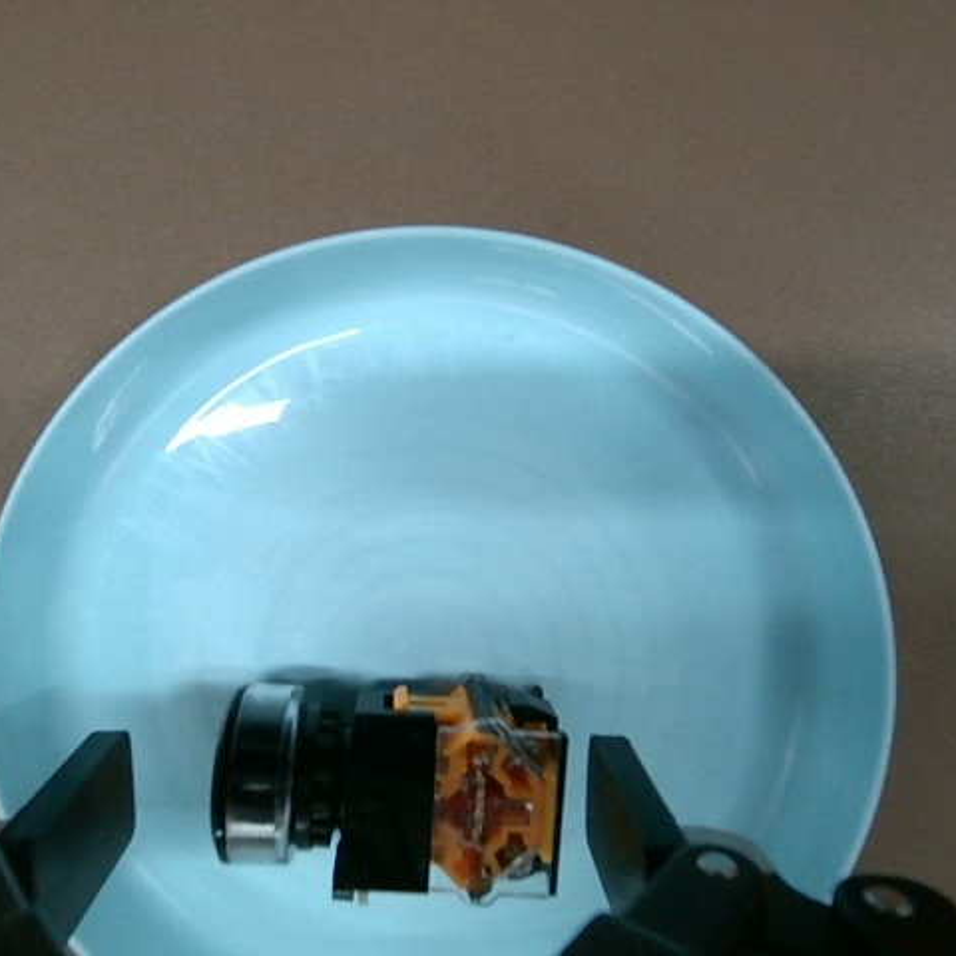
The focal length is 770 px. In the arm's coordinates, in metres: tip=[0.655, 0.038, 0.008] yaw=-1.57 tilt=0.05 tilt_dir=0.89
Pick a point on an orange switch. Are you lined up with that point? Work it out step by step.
Orange switch: pixel (393, 813)
Where the gripper would land: (360, 778)
Gap right in the picture ≈ 0.008 m
Gap up in the picture ≈ 0.002 m
Picture right, in the arm's axes = (cos(yaw), sin(yaw)) = (cos(-1.57), sin(-1.57)) = (0.001, -1.000)
Picture up, in the arm's axes = (-sin(yaw), cos(yaw)) = (1.000, 0.001)
Move = gap right × picture right + gap up × picture up = 0.008 × (0.001, -1.000) + 0.002 × (1.000, 0.001) = (0.002, -0.008) m
Target = tip + move = (0.655, 0.038) + (0.002, -0.008) = (0.657, 0.030) m
Distance to move = √(0.002² + (-0.008)²) = 0.008 m
Lined up (within 0.02 m)? 0.008 < 0.02, so yes
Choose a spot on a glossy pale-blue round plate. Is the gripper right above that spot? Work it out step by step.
Glossy pale-blue round plate: pixel (423, 461)
Where the gripper would land: (360, 778)
Gap right in the picture ≈ 0.014 m
Gap up in the picture ≈ 0.067 m
Picture right, in the arm's axes = (cos(yaw), sin(yaw)) = (cos(-1.57), sin(-1.57)) = (0.001, -1.000)
Picture up, in the arm's axes = (-sin(yaw), cos(yaw)) = (1.000, 0.001)
Move = gap right × picture right + gap up × picture up = 0.014 × (0.001, -1.000) + 0.067 × (1.000, 0.001) = (0.067, -0.014) m
Target = tip + move = (0.655, 0.038) + (0.067, -0.014) = (0.722, 0.024) m
Distance to move = √(0.067² + (-0.014)²) = 0.068 m
Lined up (within 0.02 m)? 0.068 ≥ 0.02, so no
